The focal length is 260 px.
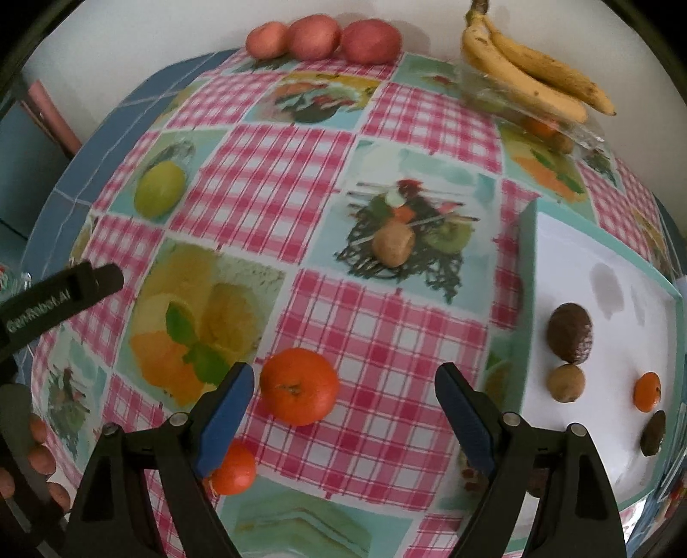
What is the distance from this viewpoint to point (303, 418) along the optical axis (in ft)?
0.347

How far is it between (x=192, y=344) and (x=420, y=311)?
138mm

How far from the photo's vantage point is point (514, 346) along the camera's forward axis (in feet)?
0.414

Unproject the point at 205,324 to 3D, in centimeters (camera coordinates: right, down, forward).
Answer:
(-8.4, 1.8, 14.6)

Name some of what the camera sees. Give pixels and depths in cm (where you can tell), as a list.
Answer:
- smaller mandarin [234,472]: 9.9 cm
- large mandarin [298,386]: 10.7 cm
- white tray [558,240]: 14.6 cm
- avocado [569,332]
- kiwi [393,248]: 13.5 cm

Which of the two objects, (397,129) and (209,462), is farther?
(397,129)

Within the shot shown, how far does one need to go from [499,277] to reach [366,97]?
199mm

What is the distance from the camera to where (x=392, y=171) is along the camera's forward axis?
0.170m

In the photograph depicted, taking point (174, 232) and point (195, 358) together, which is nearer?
point (195, 358)

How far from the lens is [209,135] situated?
196 millimetres

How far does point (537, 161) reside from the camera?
0.172 metres

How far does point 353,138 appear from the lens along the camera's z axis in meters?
0.180

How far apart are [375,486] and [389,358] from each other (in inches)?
2.92

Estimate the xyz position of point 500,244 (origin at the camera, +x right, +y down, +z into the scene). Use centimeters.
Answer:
(10.7, -3.4, 15.3)

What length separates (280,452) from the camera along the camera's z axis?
123mm

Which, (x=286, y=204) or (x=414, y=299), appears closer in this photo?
(x=414, y=299)

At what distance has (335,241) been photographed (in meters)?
0.158

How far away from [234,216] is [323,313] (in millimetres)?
95
